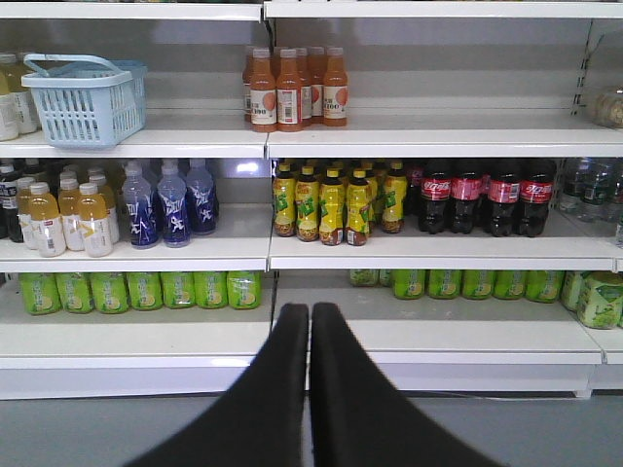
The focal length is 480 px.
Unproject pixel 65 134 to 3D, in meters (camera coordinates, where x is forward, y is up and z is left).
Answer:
(1.054, 0.183, 0.529)

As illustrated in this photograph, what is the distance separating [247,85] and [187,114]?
241mm

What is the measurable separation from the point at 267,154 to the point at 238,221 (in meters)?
0.334

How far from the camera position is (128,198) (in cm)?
107.8

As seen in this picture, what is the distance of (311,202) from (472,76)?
67.5cm

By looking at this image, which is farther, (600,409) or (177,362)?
(600,409)

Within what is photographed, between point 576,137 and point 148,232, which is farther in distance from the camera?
point 576,137

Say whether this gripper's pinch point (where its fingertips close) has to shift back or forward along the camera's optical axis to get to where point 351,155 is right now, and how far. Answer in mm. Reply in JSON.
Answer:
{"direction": "forward", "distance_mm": 858}

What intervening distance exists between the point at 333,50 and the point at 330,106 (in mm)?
140

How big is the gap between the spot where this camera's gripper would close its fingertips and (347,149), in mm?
876

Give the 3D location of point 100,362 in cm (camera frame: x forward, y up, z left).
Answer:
(126.9, -37.6, 54.6)

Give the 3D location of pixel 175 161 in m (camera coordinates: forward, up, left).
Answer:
(1.111, 0.133, 0.308)

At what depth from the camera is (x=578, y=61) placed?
139.4cm

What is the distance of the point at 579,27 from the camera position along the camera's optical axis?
4.453ft

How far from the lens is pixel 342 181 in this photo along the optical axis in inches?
42.70

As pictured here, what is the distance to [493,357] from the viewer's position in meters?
1.144

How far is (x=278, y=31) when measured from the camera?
53.38 inches

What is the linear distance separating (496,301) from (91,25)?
4.387 ft

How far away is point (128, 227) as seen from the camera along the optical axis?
1143mm

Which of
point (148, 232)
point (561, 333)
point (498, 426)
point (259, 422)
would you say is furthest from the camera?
point (561, 333)

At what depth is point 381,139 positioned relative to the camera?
114.6 cm

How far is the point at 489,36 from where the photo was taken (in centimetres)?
136.4

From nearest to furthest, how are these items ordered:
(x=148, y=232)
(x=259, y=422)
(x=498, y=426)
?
(x=259, y=422)
(x=148, y=232)
(x=498, y=426)

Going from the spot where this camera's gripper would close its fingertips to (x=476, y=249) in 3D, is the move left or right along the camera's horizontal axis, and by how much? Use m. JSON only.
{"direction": "right", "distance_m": 0.380}

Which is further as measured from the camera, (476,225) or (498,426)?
(498,426)

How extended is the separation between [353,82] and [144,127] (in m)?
0.601

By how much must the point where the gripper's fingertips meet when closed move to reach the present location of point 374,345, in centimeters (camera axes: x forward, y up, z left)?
(103.7, -27.5, -15.5)
